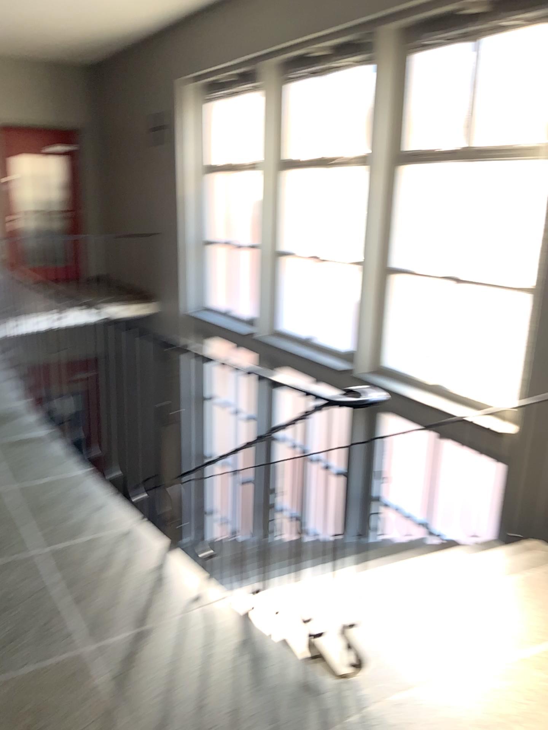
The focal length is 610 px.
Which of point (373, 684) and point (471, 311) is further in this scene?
point (471, 311)

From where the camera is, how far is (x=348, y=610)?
2287mm

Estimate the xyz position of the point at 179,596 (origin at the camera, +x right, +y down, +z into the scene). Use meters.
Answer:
(-0.36, 0.88, 2.30)

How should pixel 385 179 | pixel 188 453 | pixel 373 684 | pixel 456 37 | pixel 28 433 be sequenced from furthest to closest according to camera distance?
pixel 385 179 → pixel 456 37 → pixel 28 433 → pixel 188 453 → pixel 373 684

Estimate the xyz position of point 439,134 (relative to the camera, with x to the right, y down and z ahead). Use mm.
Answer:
(1220, -1700, 4527)

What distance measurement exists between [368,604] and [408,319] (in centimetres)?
285

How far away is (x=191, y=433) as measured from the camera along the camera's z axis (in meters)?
2.37

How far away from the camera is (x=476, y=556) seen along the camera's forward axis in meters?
2.99

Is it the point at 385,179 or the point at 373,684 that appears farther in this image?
the point at 385,179

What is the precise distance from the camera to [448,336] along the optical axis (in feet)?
14.9

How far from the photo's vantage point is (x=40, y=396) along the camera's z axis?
3729 mm

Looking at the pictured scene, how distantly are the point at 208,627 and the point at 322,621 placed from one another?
16.3 inches

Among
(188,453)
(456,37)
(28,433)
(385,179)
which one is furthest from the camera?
(385,179)

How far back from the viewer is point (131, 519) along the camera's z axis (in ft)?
9.27

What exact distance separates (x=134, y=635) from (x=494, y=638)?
1.24m

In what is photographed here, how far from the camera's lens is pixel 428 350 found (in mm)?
4676

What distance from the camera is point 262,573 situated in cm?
286

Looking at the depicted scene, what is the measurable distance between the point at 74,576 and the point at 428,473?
123 inches

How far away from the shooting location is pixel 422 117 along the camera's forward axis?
4637 mm

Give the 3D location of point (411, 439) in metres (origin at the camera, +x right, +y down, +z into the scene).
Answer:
(1.08, 0.61, 4.84)

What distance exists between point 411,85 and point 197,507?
3.75 m

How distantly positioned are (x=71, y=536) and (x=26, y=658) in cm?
73
